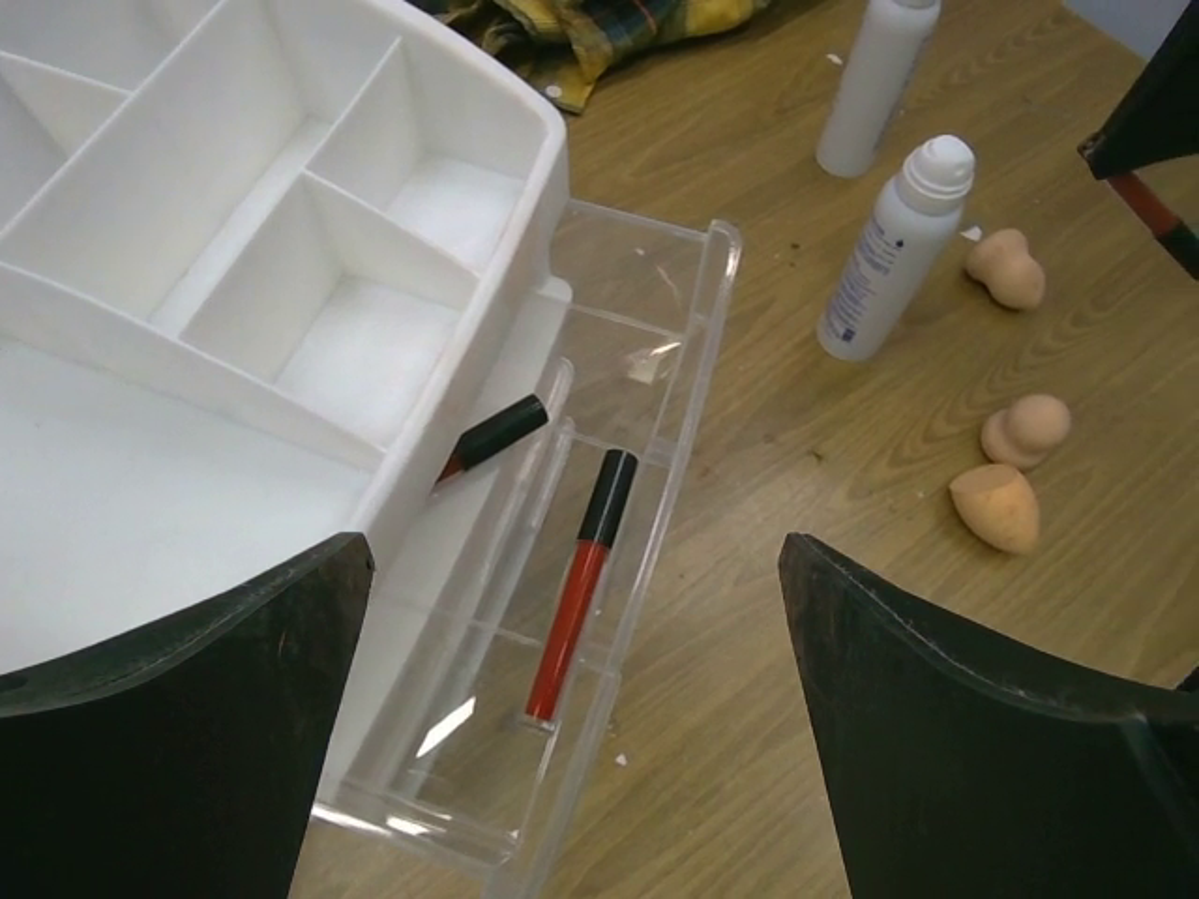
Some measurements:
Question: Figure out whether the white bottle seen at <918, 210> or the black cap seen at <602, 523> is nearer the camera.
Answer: The black cap

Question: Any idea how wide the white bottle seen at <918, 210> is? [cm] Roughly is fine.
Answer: 4 cm

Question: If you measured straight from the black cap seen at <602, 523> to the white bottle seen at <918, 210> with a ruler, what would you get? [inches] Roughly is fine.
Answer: 9 in

